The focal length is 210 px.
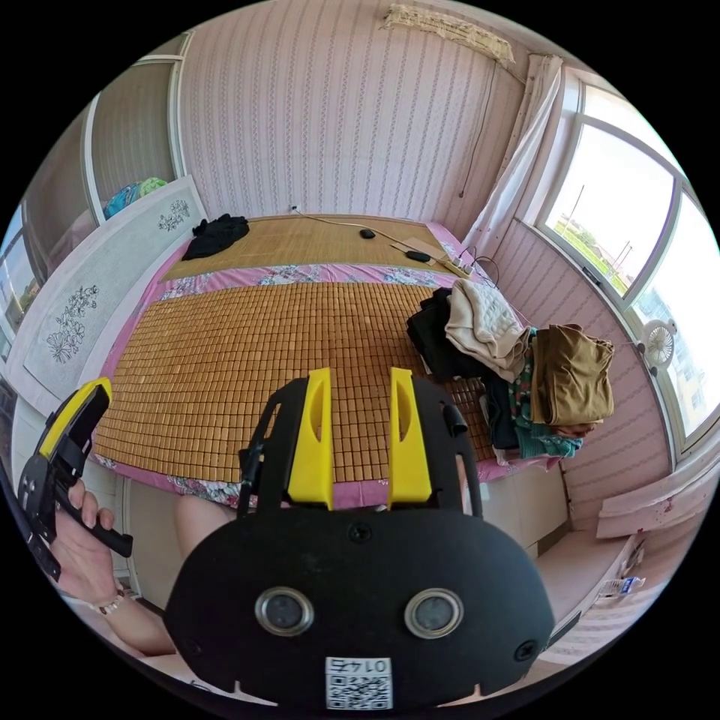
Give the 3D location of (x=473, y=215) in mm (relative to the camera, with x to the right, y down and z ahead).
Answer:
(1137, -1551, 1656)

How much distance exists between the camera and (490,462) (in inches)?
24.47

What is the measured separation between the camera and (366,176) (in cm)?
137.9

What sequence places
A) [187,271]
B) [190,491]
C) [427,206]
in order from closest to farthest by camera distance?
[190,491] → [187,271] → [427,206]

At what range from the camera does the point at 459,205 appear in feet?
5.240

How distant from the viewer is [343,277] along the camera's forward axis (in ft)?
3.480

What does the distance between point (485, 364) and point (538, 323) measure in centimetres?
149.2

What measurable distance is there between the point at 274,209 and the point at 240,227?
428 mm

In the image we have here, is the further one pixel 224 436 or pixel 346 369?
pixel 346 369

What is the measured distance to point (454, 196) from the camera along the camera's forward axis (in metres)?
1.517

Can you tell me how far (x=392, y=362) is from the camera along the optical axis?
792 mm

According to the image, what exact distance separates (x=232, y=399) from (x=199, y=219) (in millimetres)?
1858

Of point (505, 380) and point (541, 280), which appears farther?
point (541, 280)

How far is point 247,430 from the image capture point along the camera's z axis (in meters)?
0.594

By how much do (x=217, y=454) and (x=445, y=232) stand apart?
2.281 meters

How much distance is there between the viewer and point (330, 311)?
91.1 cm

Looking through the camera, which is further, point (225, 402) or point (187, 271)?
point (187, 271)

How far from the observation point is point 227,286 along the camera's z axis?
959 millimetres

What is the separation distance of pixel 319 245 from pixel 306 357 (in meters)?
0.907

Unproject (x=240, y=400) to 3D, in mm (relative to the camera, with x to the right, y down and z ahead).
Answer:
(-413, 109, 646)

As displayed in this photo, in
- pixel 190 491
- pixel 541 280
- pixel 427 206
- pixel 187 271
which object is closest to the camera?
pixel 190 491

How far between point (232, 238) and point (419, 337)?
1548 millimetres

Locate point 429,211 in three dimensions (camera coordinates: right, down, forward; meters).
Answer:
(0.650, -1.508, 1.669)
